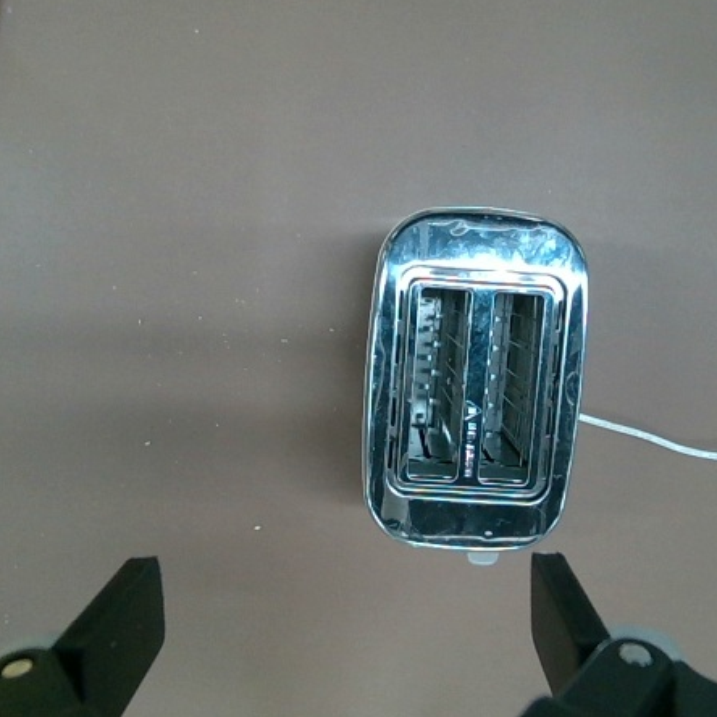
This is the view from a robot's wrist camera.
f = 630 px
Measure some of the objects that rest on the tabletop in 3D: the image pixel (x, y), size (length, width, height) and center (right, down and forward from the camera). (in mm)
silver metal toaster: [477, 333]; [243, 152, 181]; [86, 7, 531] mm

